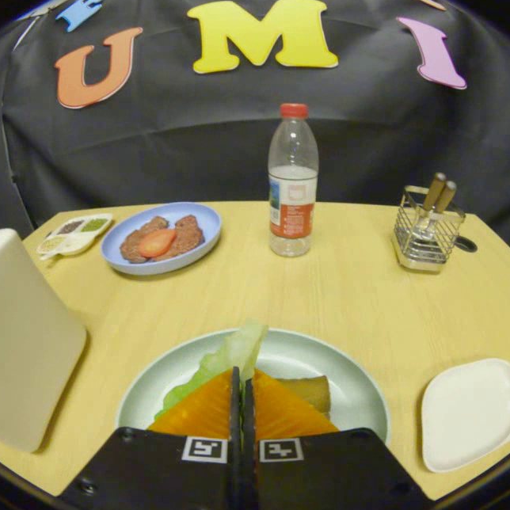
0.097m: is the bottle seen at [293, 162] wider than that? no
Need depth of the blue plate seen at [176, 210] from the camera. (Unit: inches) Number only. 19.3
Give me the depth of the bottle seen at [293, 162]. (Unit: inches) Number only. 11.4
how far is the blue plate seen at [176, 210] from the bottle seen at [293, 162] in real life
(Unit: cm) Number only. 28.6
